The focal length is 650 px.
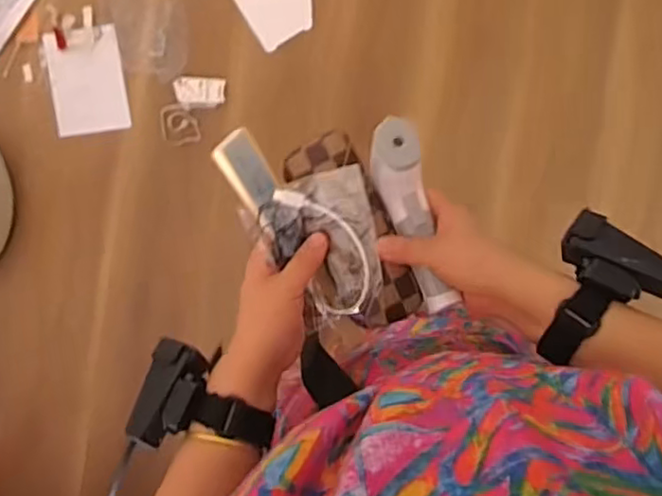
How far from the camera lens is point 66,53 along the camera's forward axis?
1360 millimetres

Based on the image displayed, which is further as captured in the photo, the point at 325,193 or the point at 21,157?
the point at 21,157

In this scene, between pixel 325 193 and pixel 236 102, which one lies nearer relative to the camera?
pixel 325 193

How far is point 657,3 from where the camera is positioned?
1.437 meters

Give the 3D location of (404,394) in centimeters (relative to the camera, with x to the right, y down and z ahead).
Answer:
(4.5, 8.8, 39.4)

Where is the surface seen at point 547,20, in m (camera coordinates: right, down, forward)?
(0.472, -0.496, 1.428)

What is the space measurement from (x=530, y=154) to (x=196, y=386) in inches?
46.34

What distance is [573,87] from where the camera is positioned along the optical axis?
4.765ft

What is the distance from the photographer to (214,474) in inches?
17.41

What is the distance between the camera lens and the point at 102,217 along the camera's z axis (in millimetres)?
1344

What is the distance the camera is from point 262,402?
0.472 m

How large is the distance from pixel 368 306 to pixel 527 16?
3.756ft

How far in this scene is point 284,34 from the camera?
1385mm

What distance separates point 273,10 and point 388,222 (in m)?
1.007

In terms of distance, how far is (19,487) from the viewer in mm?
1307

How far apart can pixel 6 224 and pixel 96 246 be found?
0.177 m

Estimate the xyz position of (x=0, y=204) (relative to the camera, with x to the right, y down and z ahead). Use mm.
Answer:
(-647, -84, 1287)

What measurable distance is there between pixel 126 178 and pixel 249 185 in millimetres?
949

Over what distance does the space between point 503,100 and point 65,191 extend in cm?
95.3

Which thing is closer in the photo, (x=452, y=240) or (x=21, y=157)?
(x=452, y=240)

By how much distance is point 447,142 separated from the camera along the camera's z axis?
1.455 meters
